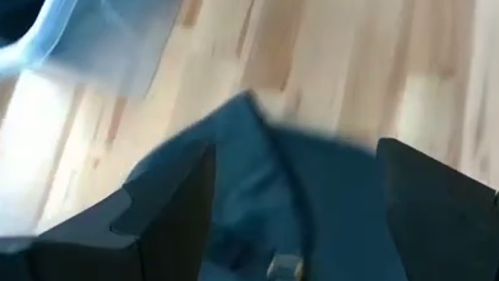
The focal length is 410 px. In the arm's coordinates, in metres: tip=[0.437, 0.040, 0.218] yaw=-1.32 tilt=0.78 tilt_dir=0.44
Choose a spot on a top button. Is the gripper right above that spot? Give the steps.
Top button: at (286, 265)
Where the gripper would land: (334, 226)
Gap right in the picture ≈ -0.032 m
Gap up in the picture ≈ -0.024 m
Picture right, in the arm's axes = (cos(yaw), sin(yaw)) = (cos(-1.32), sin(-1.32)) = (0.248, -0.969)
Picture up, in the arm's axes = (-sin(yaw), cos(yaw)) = (0.969, 0.248)
Move = gap right * picture right + gap up * picture up = -0.032 * (0.248, -0.969) + (-0.024) * (0.969, 0.248) = (-0.031, 0.025) m
Target = tip + move = (0.437, 0.040) + (-0.031, 0.025) = (0.406, 0.065) m
Distance to move = sqrt((-0.031)^2 + 0.025^2) = 0.040 m
Lined up (within 0.02 m)? 0.040 >= 0.02, so no
